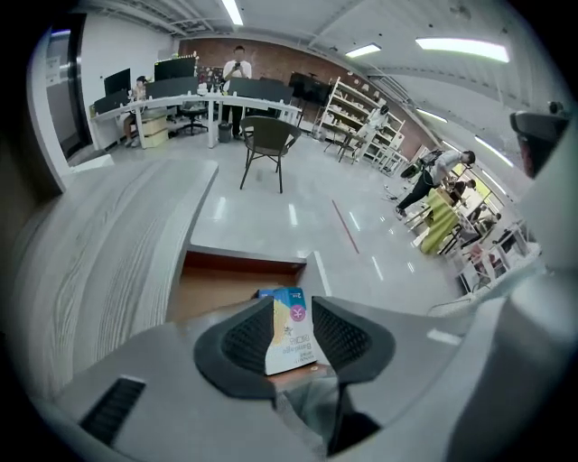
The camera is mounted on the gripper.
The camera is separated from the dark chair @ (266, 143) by 102.0 centimetres.
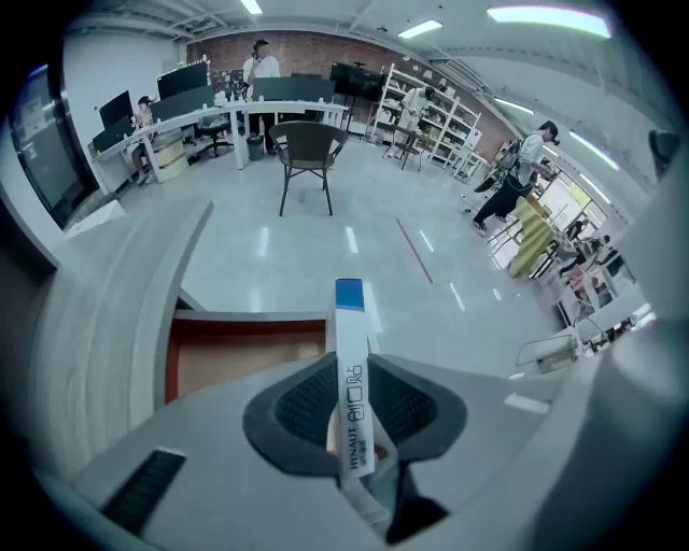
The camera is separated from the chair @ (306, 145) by 84.4 centimetres.
